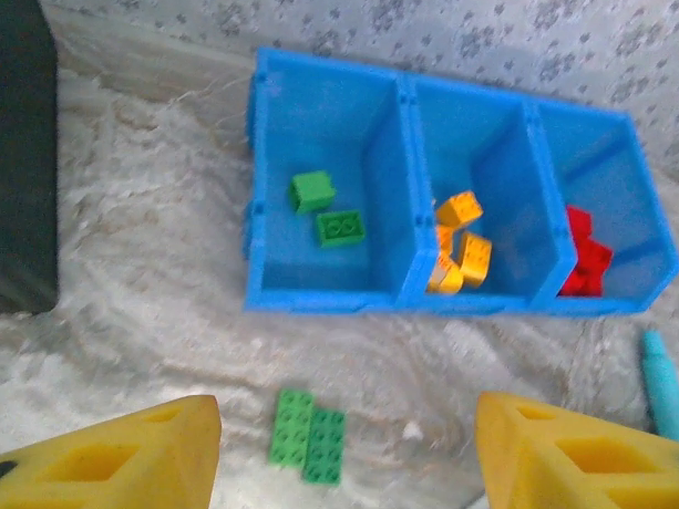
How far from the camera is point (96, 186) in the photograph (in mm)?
437

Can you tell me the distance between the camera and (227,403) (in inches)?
15.75

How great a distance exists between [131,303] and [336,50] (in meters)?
0.388

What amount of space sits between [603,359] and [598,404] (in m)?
0.057

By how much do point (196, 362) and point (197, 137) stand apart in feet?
0.813

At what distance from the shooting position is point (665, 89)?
573 millimetres

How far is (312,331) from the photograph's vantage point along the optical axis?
446 mm

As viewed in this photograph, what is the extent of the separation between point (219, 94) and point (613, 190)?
1.642ft

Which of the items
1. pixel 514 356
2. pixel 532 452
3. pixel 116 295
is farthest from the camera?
pixel 514 356

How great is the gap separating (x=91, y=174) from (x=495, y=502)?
0.474 meters

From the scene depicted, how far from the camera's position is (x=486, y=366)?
0.485m

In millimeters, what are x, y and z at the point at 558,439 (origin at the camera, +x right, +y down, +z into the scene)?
(35, 29, 68)

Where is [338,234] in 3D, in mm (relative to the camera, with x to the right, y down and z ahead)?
(-1, -22, 477)

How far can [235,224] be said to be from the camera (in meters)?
0.464

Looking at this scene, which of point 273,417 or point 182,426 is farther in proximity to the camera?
point 273,417

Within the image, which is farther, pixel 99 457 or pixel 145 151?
pixel 145 151

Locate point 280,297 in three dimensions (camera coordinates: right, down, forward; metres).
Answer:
(-0.053, 0.038, 0.390)

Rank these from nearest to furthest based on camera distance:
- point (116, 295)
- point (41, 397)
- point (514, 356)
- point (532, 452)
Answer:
1. point (532, 452)
2. point (41, 397)
3. point (116, 295)
4. point (514, 356)

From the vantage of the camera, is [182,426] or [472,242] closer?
[182,426]

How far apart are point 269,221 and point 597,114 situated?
41.1 centimetres

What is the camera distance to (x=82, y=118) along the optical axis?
458 mm

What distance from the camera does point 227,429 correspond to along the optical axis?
1.286 ft

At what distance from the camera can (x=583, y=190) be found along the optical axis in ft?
1.924
